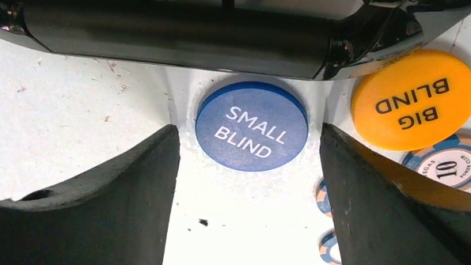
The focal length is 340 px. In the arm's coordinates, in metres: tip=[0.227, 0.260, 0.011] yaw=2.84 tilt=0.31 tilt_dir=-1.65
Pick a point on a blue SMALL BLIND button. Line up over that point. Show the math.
Blue SMALL BLIND button: pixel (251, 118)
Spot straight below the gripper: (249, 131)
Offset right in the picture ≈ 0.001 m
Offset up in the picture ≈ 0.010 m
Picture right, in the arm's axes = (cos(yaw), sin(yaw)) = (cos(2.84), sin(2.84)) = (-0.955, 0.297)
Picture up, in the arm's axes = (-sin(yaw), cos(yaw)) = (-0.297, -0.955)
Move = offset right * picture right + offset up * picture up = 0.001 * (-0.955, 0.297) + 0.010 * (-0.297, -0.955) = (-0.004, -0.009) m
Target = tip + move = (0.227, 0.260) + (-0.004, -0.009) = (0.223, 0.251) m
Distance to move = sqrt((-0.004)^2 + (-0.009)^2) = 0.010 m
Already lined up (within 0.02 m)? 0.010 < 0.02, so yes
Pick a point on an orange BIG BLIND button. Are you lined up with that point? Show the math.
Orange BIG BLIND button: pixel (414, 99)
Spot straight below the gripper: (249, 131)
Offset right in the picture ≈ 0.066 m
Offset up in the picture ≈ 0.020 m
Picture right, in the arm's axes = (cos(yaw), sin(yaw)) = (cos(2.84), sin(2.84)) = (-0.955, 0.297)
Picture up, in the arm's axes = (-sin(yaw), cos(yaw)) = (-0.297, -0.955)
Move = offset right * picture right + offset up * picture up = 0.066 * (-0.955, 0.297) + 0.020 * (-0.297, -0.955) = (-0.069, 0.001) m
Target = tip + move = (0.227, 0.260) + (-0.069, 0.001) = (0.158, 0.261) m
Distance to move = sqrt((-0.069)^2 + 0.001^2) = 0.069 m
Lined up (within 0.02 m)? 0.069 >= 0.02, so no
